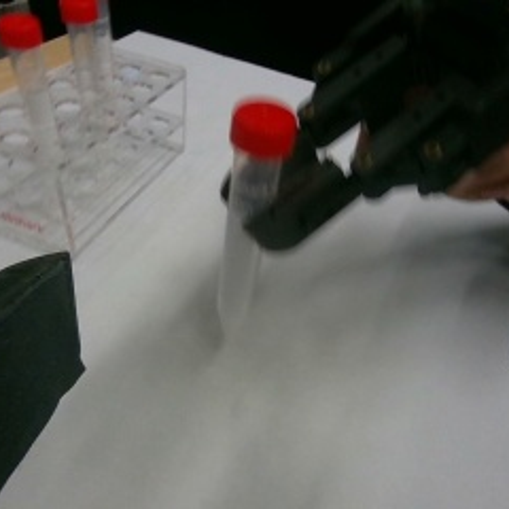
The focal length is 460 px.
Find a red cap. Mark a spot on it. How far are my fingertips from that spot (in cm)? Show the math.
Where the fingertips would meet: at (291, 285), depth: about 11.4 cm
Red cap: at (264, 126), depth: about 14.1 cm
Ahead = object depth - fingertip depth = 14.1 - 11.4 = 2.7 cm
Right of the fingertips: about -0.6 cm
Down from the fingertips: about -4.7 cm
Distance = sqrt(ahead^2 + right^2 + down^2) = sqrt(2.7^2 + (-0.6)^2 + (-4.7)^2) = 5.5 cm
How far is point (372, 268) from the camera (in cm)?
31.9
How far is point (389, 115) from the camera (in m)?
0.193
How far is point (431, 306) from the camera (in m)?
0.299
